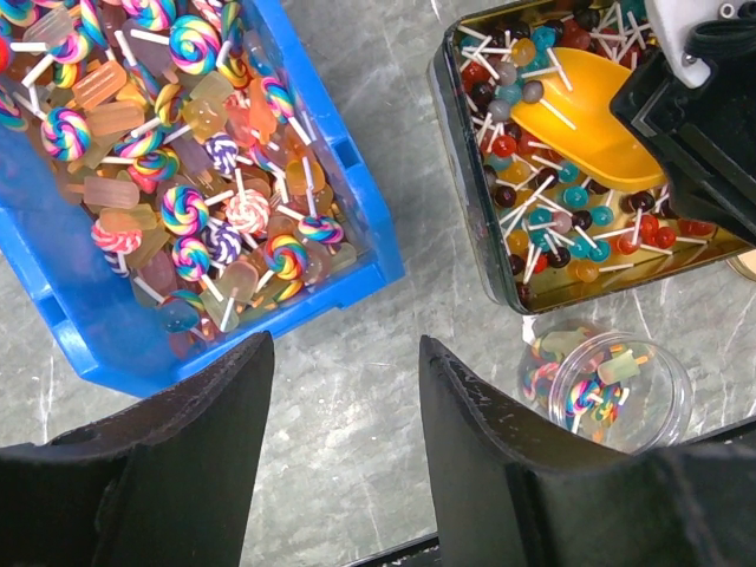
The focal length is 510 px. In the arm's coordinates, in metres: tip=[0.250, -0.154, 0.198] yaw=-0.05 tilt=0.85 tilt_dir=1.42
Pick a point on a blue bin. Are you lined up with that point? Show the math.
Blue bin: pixel (20, 271)
Where the gripper would land, going straight down: (329, 308)
Error right in the picture ≈ -0.131 m
Error up in the picture ≈ 0.020 m
Picture right, in the arm's axes = (cos(yaw), sin(yaw)) = (cos(-0.05), sin(-0.05)) = (0.999, -0.050)
Picture up, in the arm's axes = (-sin(yaw), cos(yaw)) = (0.050, 0.999)
Move = error right × picture right + error up × picture up = -0.131 × (0.999, -0.050) + 0.020 × (0.050, 0.999) = (-0.130, 0.027) m
New position = tip + move = (0.250, -0.154) + (-0.130, 0.027) = (0.120, -0.127) m
Length of the move = √((-0.130)² + 0.027²) = 0.133 m
Lined up (within 0.02 m)? 0.133 ≥ 0.02, so no
